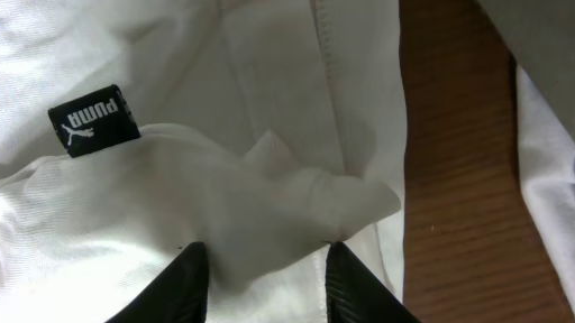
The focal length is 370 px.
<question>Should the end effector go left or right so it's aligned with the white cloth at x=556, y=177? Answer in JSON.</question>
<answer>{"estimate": "right"}</answer>
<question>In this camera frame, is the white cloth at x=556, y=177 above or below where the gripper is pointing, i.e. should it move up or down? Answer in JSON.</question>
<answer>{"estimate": "up"}</answer>
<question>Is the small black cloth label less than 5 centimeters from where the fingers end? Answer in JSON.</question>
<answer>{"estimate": false}</answer>
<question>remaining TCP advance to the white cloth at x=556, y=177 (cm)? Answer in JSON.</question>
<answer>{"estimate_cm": 2.7}</answer>
